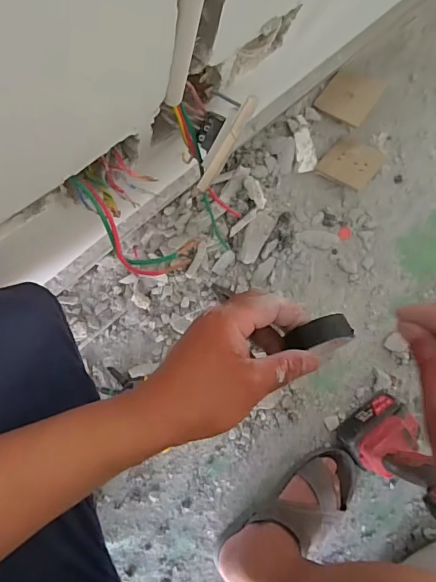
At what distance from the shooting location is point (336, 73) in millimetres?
736

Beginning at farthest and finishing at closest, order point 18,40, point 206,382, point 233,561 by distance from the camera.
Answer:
point 233,561, point 18,40, point 206,382

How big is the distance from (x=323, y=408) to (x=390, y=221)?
33.8cm

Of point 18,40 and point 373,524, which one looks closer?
point 18,40

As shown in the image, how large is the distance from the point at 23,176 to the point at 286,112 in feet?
1.521

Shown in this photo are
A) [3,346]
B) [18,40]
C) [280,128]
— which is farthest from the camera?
[280,128]

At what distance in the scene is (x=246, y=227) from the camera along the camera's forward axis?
69.8 centimetres

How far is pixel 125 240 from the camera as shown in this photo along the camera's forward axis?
64.6 centimetres

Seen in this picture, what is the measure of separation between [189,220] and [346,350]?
13.53 inches

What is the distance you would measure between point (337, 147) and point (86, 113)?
0.449 metres

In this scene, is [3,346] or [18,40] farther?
[18,40]

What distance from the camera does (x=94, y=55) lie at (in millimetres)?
431

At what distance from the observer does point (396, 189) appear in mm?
772

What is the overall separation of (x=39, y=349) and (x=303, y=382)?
0.500 meters

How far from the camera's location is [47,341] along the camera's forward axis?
0.339 meters

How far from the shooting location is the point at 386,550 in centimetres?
74.2

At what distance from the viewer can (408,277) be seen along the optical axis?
768mm

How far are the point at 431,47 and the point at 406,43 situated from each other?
4.6 centimetres

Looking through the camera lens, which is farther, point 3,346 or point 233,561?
point 233,561

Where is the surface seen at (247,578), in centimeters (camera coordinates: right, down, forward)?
(3.9, 38.5, 60.2)

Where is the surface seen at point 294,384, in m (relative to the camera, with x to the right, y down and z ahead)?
(0.125, 0.154, 0.734)

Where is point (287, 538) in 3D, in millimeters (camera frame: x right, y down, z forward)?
(95, 339, 619)

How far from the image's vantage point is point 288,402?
725 millimetres
